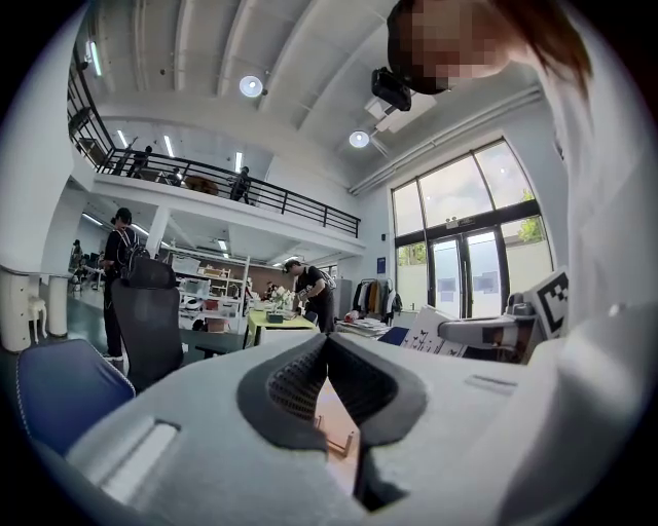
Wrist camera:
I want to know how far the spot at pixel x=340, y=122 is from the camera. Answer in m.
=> It's roughly 3.798 m from the lens.
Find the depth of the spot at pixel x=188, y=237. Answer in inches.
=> Somewhere near 182.4 in.
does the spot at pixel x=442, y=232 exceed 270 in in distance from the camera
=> No.
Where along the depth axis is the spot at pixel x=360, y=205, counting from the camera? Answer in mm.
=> The camera is 5413 mm from the spot at pixel x=360, y=205.
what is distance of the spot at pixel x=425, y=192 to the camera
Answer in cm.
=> Looks like 374.0 cm.
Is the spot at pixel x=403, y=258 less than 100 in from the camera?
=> No.
